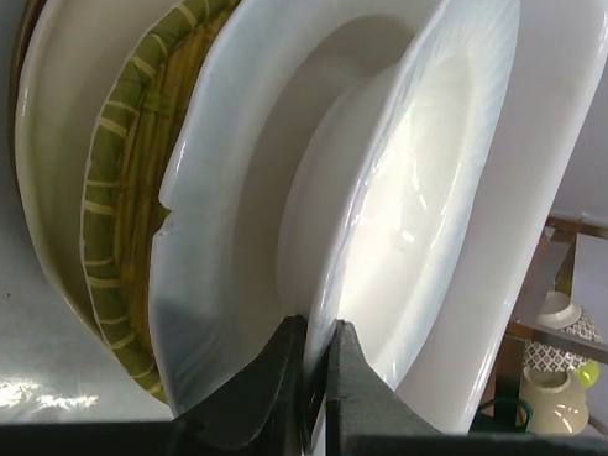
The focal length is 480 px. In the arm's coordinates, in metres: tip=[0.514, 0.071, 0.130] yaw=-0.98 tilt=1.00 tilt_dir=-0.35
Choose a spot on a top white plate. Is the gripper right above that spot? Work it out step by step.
Top white plate: pixel (418, 194)
Spot straight below the gripper: (278, 312)
Error right in the image ~ 0.095 m
Error up in the image ~ 0.023 m
Image right, in the arm's axes = (cos(yaw), sin(yaw)) = (cos(-0.98), sin(-0.98)) = (0.557, -0.830)
Image up, in the arm's axes = (-sin(yaw), cos(yaw)) = (0.830, 0.557)
Move = error right * image right + error up * image up = 0.095 * (0.557, -0.830) + 0.023 * (0.830, 0.557) = (0.072, -0.066) m
Goal = tip + move = (0.514, 0.071) + (0.072, -0.066) = (0.586, 0.005) m
Length of the move = sqrt(0.072**2 + (-0.066)**2) = 0.098 m
Lined up (within 0.02 m)? 0.098 >= 0.02, so no
